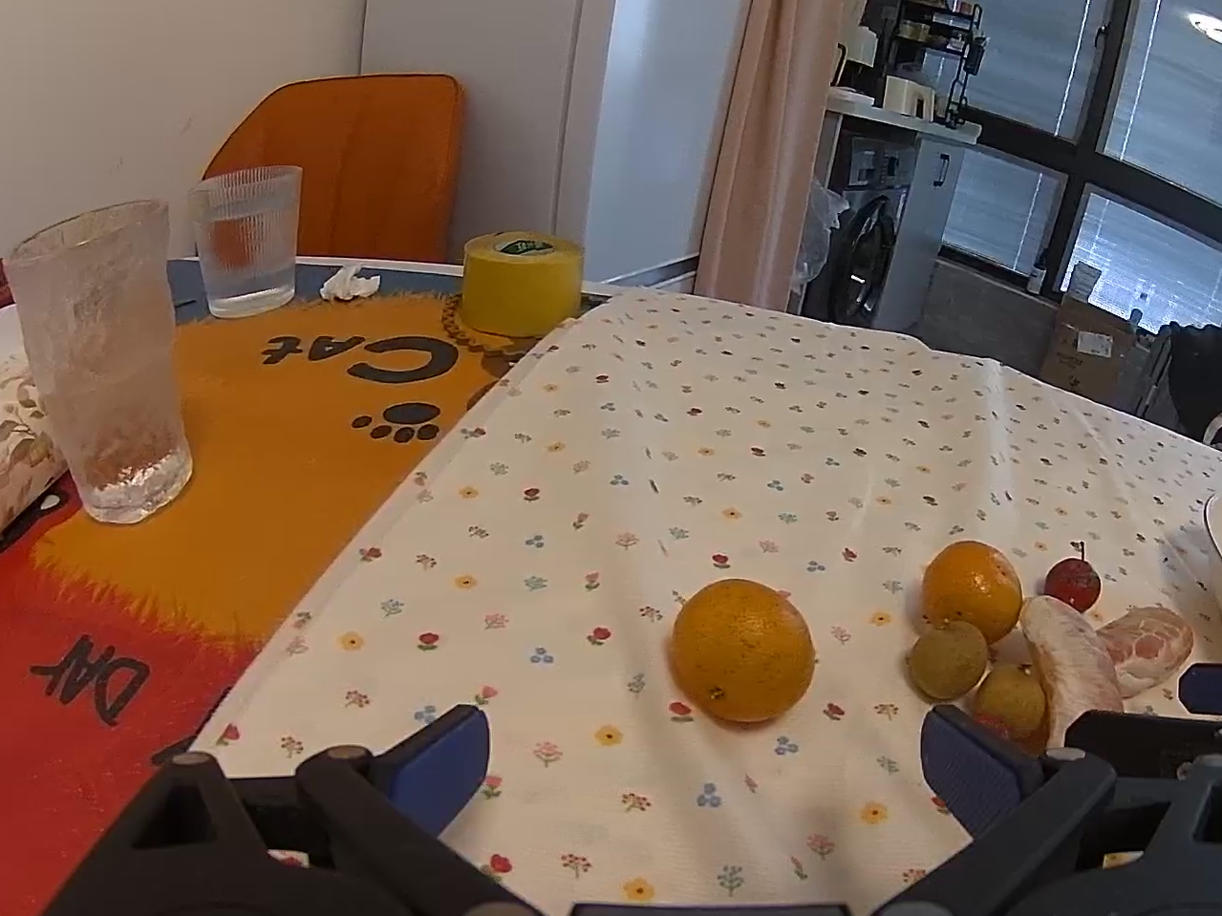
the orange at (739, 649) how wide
Looks like 44 mm.

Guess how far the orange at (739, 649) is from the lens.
Around 197 mm.

